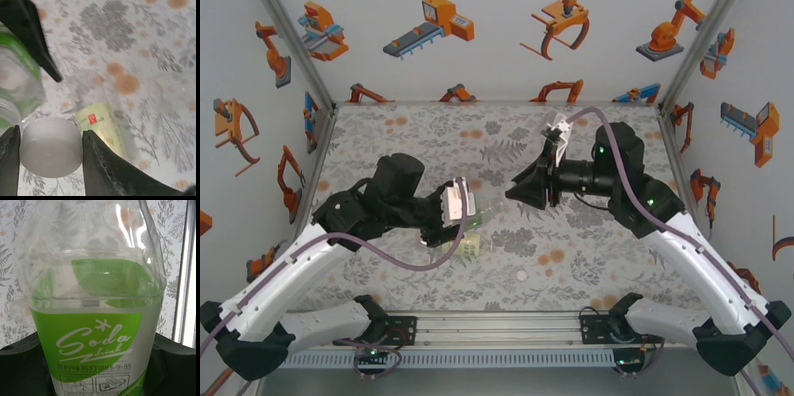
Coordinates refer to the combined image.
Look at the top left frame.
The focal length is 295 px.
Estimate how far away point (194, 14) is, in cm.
58.6
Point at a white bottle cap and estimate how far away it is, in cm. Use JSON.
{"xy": [52, 147], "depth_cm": 13.7}
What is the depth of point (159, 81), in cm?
53.7
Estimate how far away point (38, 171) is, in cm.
14.5
